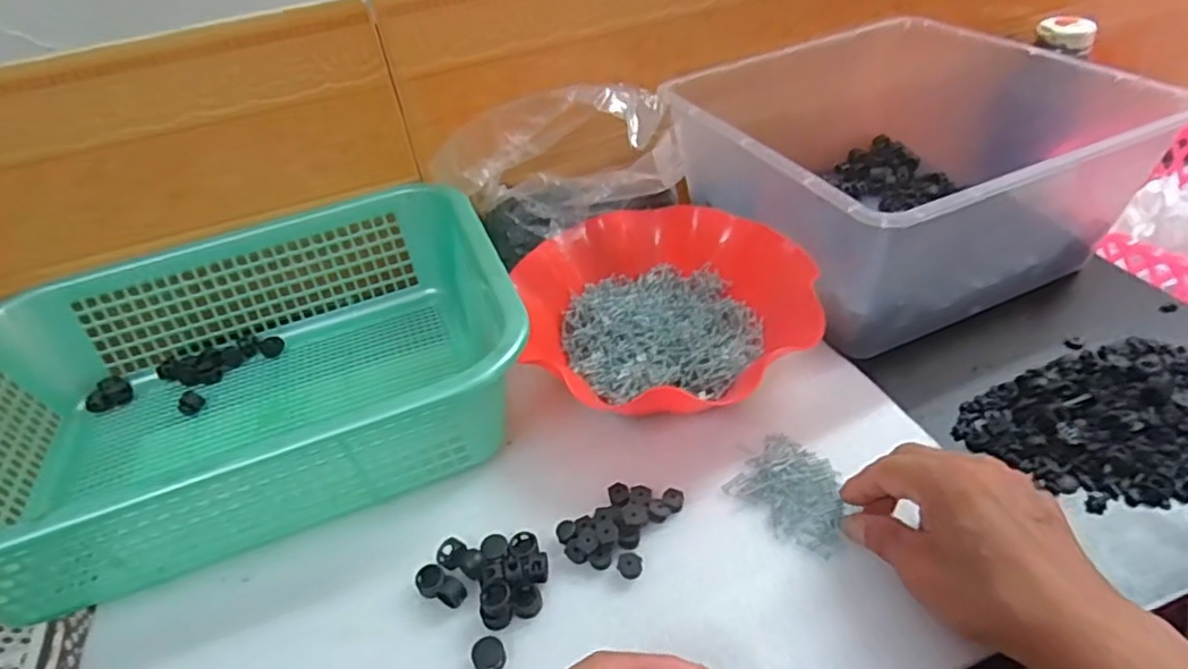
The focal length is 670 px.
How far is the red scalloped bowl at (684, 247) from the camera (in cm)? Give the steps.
Edges: (525, 310), (824, 310)
Real size ≈ 22.8 cm
Size in the image = 824 - 525 = 299 px
Depth = focal length × real size / size in the image = 670 × 22.8 / 299 = 51.1 cm
